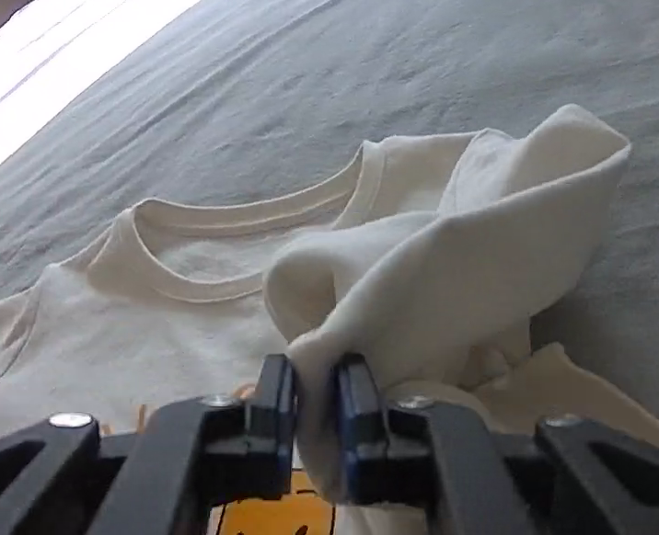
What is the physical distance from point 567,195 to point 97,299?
294 mm

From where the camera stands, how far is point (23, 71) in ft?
3.477

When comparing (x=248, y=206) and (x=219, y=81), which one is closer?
(x=248, y=206)

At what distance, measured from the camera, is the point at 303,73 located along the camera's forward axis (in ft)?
1.756

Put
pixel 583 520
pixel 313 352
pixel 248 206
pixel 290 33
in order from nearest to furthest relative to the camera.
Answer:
pixel 583 520 → pixel 313 352 → pixel 248 206 → pixel 290 33

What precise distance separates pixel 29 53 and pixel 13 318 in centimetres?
96.2

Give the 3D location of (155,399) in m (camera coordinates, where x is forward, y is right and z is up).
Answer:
(0.300, -0.078, -0.061)

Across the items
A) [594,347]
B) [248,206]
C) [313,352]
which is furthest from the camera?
[248,206]

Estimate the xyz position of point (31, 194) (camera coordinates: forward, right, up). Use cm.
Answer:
(57.3, -26.8, 6.2)

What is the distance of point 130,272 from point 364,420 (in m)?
0.298

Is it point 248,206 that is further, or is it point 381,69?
point 381,69

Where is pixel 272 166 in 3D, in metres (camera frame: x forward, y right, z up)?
(0.433, -0.036, 0.064)

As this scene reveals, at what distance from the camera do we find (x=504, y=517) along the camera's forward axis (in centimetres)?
6.8

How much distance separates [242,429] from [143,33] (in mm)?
902

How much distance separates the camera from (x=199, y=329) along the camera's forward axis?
1.075ft

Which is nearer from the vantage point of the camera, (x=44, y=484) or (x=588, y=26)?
(x=44, y=484)

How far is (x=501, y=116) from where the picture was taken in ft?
1.222

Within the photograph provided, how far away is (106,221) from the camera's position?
475 mm

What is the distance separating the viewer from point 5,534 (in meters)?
0.060

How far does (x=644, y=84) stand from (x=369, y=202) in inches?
6.64

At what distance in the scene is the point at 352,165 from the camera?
0.373m

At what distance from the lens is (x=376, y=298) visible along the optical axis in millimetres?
144

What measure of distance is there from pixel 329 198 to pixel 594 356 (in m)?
0.183
